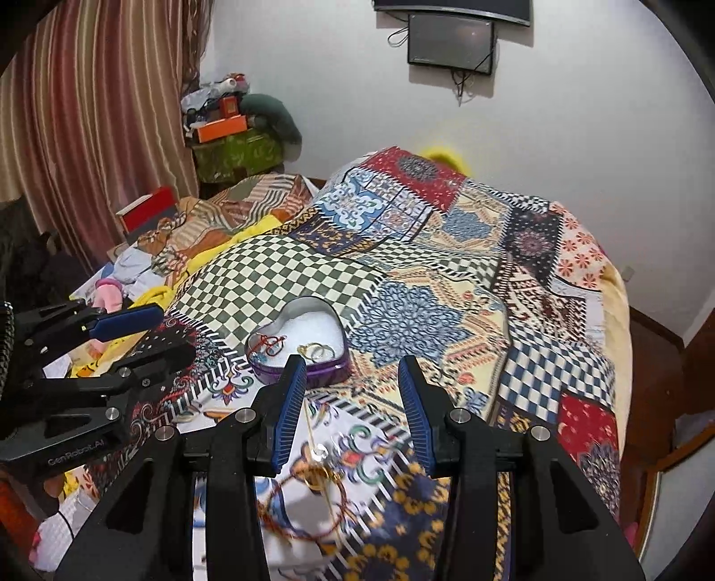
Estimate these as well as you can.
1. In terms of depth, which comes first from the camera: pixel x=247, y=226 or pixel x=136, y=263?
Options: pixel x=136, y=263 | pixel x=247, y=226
pixel x=136, y=263
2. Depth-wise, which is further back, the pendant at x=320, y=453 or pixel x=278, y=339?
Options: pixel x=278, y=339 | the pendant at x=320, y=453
pixel x=278, y=339
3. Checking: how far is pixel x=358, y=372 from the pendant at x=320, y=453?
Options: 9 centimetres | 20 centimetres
9 centimetres
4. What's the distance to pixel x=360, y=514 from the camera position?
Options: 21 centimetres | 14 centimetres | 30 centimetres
14 centimetres
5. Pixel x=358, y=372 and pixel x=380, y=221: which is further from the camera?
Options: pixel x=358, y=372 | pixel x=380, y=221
pixel x=380, y=221
